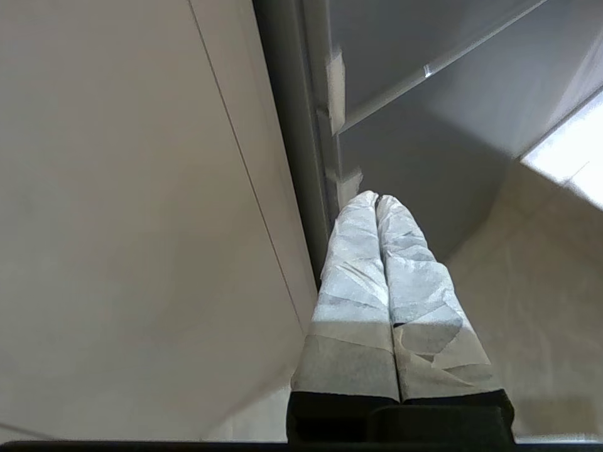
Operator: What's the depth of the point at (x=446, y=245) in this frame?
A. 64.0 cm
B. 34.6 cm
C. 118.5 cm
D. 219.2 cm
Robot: C. 118.5 cm
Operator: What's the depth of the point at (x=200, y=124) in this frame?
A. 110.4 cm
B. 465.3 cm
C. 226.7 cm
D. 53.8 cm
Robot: D. 53.8 cm
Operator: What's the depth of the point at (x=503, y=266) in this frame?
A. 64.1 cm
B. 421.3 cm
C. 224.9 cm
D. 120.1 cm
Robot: D. 120.1 cm
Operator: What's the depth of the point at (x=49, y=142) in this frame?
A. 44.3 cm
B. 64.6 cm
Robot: A. 44.3 cm
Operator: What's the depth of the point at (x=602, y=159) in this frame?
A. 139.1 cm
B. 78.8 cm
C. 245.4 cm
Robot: A. 139.1 cm
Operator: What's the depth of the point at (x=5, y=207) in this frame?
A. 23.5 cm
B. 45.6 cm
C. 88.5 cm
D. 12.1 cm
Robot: B. 45.6 cm
